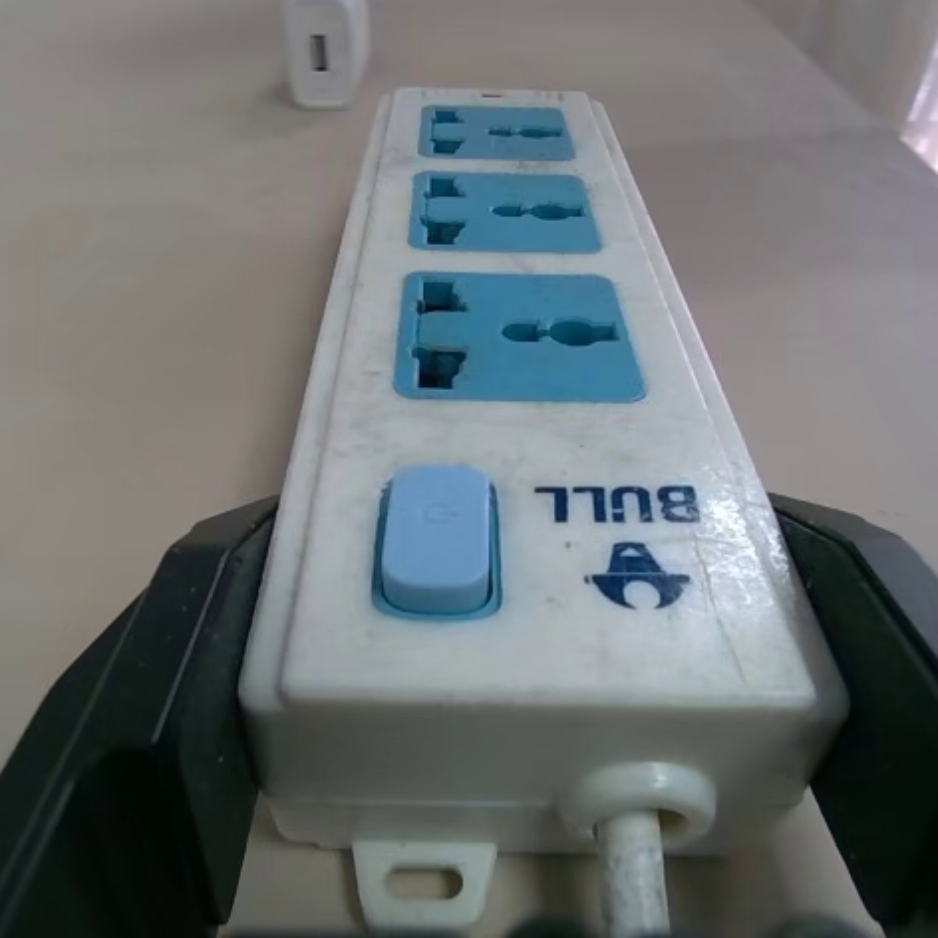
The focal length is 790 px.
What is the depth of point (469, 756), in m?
0.075
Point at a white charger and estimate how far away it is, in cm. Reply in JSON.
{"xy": [324, 14], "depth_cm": 25.9}
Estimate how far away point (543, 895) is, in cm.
8.7
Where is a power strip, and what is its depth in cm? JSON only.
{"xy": [537, 628], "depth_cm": 7.5}
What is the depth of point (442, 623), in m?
0.075
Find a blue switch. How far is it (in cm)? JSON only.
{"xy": [440, 509], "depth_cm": 8.1}
